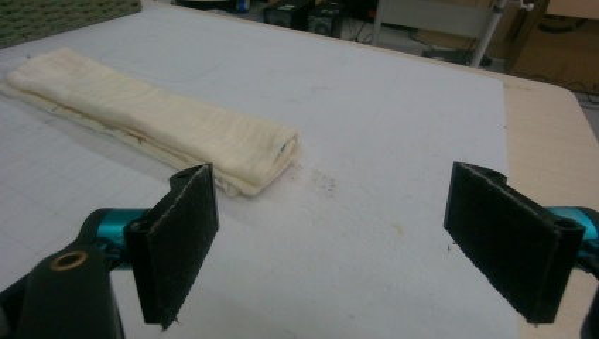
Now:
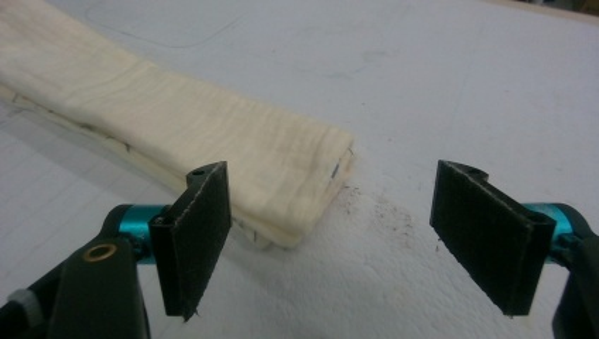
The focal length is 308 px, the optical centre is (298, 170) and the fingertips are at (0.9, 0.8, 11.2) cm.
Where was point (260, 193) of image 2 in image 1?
[234, 160]
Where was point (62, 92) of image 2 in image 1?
[102, 100]
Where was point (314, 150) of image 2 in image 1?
[270, 138]
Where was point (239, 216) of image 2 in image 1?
[218, 174]
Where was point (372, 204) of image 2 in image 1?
[309, 174]
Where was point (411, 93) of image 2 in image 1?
[342, 112]
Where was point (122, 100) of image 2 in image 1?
[142, 108]
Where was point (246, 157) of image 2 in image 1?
[226, 142]
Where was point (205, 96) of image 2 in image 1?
[199, 108]
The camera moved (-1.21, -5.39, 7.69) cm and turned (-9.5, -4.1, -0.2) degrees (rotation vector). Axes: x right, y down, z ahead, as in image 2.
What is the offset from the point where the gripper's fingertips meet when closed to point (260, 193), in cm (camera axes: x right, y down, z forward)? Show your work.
Same point in image 1: (234, 160)
Lens distortion: small
Corrected for the turn = (234, 160) rotated by (9.5, 4.1, 0.2) degrees = (256, 108)
Disparity in y = 108 − 193 = -85 px
Pixels from centre = 108 − 170 = -62 px
Depth = (focal length × move down − pixels from centre × move ahead) / disparity = (308 × (-5.39) − (-62) × 7.69) / (-85) = (-1660.12 − (-476.78)) / (-85) = -1183.34 / (-85) = 13.9 cm
Right of the camera = (x − centre x) × depth / focal length = (260 − 298) × 13.9 / 308 = -1.7 cm
Down from the camera = (y − centre y) × depth / focal length = (193 − 170) × 13.9 / 308 = 1.0 cm
Offset = (right, down, depth) − fingertips = (-1.7, 1.0, 13.9) − (0.9, 0.8, 11.2) = (-2.6, 0.2, 2.7) cm
If I closed now, would that point be between the fingertips? no
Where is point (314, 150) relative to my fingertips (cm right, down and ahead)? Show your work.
Same point in image 1: (270, 138)
Lens distortion: small
Corrected for the turn = (270, 138) rotated by (9.5, 4.1, 0.2) degrees = (292, 85)
Disparity in y = 85 − 150 = -65 px
Pixels from centre = 85 − 170 = -85 px
Depth = (focal length × move down − pixels from centre × move ahead) / disparity = (308 × (-5.39) − (-85) × 7.69) / (-65) = (-1660.12 − (-653.65)) / (-65) = -1006.47 / (-65) = 15.5 cm
Right of the camera = (x − centre x) × depth / focal length = (314 − 298) × 15.5 / 308 = 0.8 cm
Down from the camera = (y − centre y) × depth / focal length = (150 − 170) × 15.5 / 308 = -1.0 cm
Offset = (right, down, depth) − fingertips = (0.8, -1.0, 15.5) − (0.9, 0.8, 11.2) = (-0.1, -1.8, 4.3) cm
If I closed now, would that point be between the fingertips? no
